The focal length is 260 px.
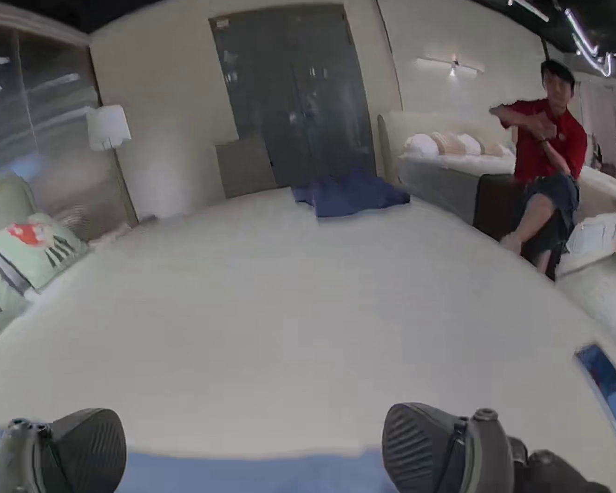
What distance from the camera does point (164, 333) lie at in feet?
1.200

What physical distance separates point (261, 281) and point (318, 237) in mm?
216

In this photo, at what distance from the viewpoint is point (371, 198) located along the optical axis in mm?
829

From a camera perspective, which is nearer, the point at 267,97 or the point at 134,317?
the point at 134,317

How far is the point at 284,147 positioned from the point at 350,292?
2.604 metres

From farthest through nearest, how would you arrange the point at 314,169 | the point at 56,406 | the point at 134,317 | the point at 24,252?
the point at 314,169 → the point at 24,252 → the point at 134,317 → the point at 56,406

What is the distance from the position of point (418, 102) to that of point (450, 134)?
0.563 m

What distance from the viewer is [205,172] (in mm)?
2630

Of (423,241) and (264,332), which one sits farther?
(423,241)

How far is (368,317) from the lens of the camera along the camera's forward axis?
1.185ft

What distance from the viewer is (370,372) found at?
272 mm

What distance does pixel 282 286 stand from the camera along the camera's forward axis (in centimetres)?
45.9

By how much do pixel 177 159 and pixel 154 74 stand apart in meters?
1.030

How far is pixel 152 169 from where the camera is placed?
2462mm

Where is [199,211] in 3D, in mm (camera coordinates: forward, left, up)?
(1204, 514, 181)

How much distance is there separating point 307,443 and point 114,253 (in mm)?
1015

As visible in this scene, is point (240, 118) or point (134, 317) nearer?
point (134, 317)

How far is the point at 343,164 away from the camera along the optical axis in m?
2.948

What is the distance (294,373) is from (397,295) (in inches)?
8.29

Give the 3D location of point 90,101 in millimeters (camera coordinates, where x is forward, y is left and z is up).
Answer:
(1903, 2152, 1706)

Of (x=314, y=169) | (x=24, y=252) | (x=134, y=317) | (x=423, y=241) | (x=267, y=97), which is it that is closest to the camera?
(x=134, y=317)

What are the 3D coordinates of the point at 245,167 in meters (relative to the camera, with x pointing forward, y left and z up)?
(1.847, 0.433, 0.581)

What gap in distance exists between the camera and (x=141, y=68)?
207.6cm
